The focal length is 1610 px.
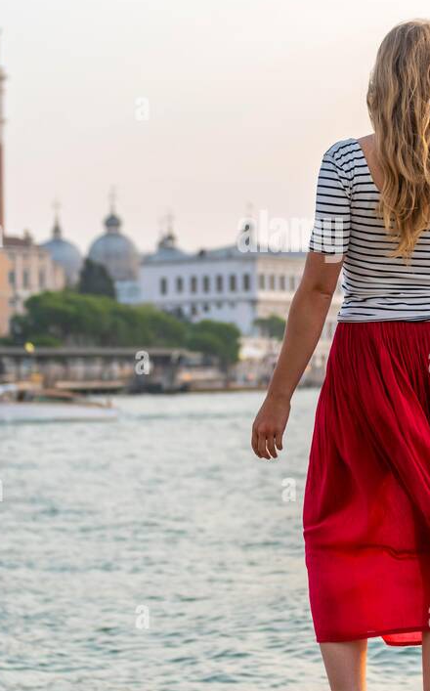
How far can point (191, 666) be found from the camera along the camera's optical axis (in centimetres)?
783

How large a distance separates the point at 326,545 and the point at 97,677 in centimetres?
465

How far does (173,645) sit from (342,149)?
5.65 meters

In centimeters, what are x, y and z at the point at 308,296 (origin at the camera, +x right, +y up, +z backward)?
(18, 10, -315)

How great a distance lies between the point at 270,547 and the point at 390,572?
35.4 feet

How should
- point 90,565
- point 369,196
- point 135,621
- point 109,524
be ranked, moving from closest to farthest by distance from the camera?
point 369,196, point 135,621, point 90,565, point 109,524

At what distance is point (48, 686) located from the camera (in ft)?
24.3

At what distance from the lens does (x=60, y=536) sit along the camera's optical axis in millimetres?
15180

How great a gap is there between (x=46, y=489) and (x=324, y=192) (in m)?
19.4

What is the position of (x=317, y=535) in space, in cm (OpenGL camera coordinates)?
(20, -37, -316)

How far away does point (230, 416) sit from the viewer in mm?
53104

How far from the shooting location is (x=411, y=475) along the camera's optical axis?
3.08 m

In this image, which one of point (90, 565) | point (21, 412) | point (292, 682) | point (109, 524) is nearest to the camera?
point (292, 682)

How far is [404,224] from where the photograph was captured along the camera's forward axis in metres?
3.08

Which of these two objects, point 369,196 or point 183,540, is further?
point 183,540

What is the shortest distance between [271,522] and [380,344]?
1346 centimetres

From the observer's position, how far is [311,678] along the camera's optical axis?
737cm

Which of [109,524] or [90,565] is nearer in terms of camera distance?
[90,565]

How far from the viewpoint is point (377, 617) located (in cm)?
309

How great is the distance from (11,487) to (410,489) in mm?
19910

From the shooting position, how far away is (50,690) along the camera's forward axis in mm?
7327

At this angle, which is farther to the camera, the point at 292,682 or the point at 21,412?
the point at 21,412

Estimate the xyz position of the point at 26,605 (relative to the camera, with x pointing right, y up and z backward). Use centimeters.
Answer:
(-116, -160, -1010)
